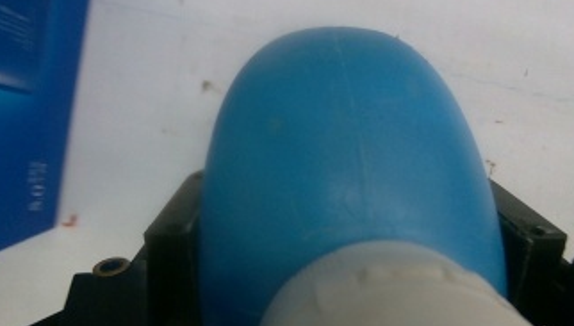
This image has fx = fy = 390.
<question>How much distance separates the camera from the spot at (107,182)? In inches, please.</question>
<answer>Approximately 10.8 inches.</answer>
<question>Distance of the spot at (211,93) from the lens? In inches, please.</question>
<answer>Approximately 10.6 inches.</answer>
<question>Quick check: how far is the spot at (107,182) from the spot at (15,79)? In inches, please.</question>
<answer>Approximately 3.6 inches.</answer>
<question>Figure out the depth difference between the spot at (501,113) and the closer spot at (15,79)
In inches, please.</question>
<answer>Approximately 2.9 inches.</answer>
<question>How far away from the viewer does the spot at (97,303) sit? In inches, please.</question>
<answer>Approximately 2.5 inches.</answer>
